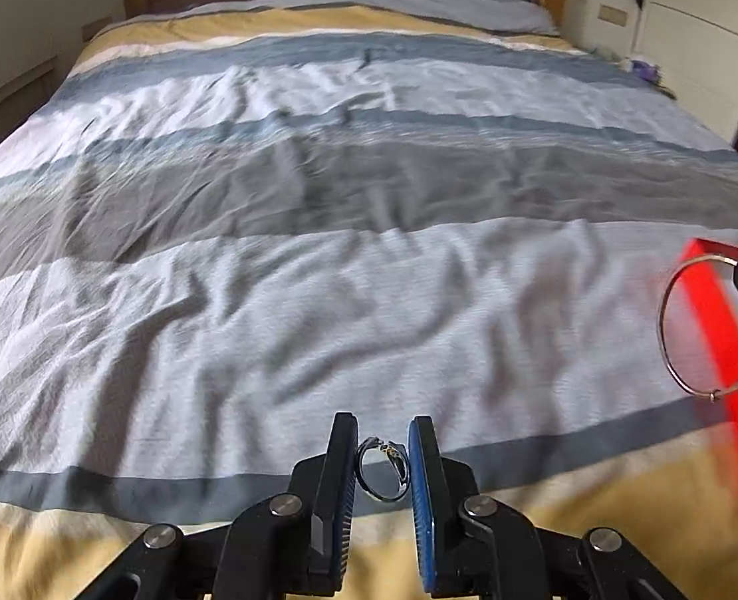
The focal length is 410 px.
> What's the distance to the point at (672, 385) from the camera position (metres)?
0.205
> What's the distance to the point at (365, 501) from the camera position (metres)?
0.167
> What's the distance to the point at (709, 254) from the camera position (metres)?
0.232
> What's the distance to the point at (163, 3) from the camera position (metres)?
1.190
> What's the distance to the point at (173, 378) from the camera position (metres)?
0.209
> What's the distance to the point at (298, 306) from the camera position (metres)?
0.247
